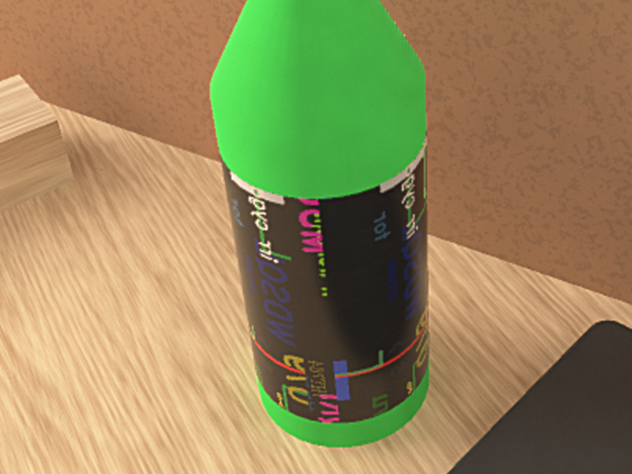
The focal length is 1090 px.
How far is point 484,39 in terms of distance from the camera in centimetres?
42.4

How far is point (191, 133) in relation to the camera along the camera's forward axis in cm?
56.2

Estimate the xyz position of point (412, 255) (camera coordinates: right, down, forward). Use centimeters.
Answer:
(3.3, 0.6, 37.8)

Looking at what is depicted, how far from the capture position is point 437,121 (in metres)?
0.46

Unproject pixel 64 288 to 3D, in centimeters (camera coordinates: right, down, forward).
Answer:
(-11.4, 2.3, 50.4)

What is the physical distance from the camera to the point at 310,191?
34.0cm

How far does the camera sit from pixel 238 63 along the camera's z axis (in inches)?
13.14

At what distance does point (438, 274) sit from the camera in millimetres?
492

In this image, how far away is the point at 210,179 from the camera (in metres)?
0.56

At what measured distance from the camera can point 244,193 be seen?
35.4 cm

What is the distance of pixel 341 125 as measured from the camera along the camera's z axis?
0.33 meters
